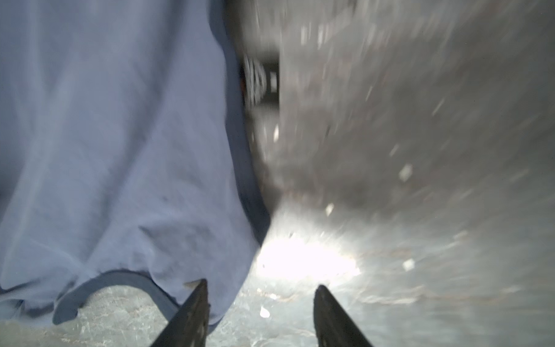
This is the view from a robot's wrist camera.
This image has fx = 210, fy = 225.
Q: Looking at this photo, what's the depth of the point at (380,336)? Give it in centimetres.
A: 14.8 centimetres or so.
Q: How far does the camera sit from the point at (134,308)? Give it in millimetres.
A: The camera is 191 millimetres from the point at (134,308).
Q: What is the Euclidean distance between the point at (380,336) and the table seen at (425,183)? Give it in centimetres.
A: Around 10.4 centimetres, point to point.
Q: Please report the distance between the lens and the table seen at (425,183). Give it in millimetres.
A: Depth: 130 millimetres.
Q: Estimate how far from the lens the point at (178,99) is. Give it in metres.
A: I'd estimate 0.140 metres.
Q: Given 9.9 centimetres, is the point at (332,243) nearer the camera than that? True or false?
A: False.
